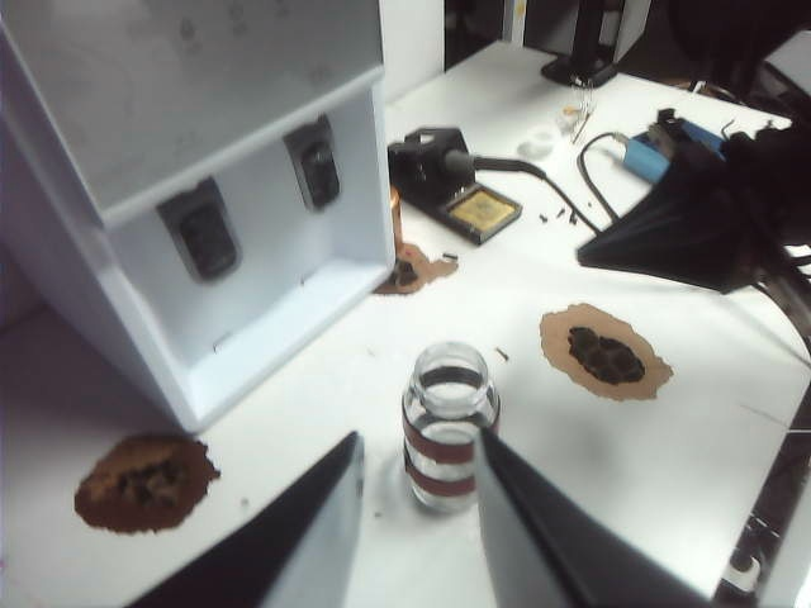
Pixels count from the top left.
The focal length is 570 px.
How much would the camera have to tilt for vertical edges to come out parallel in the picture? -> 47°
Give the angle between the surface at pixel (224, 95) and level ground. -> 87°
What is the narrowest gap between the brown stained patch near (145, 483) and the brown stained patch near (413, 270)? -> 20.2cm
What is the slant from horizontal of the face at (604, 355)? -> 0°
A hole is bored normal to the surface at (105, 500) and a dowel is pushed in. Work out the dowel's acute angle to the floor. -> 90°
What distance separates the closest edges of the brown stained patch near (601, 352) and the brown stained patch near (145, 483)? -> 27.8cm
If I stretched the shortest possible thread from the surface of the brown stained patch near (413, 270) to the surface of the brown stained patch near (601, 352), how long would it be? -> 10.3cm
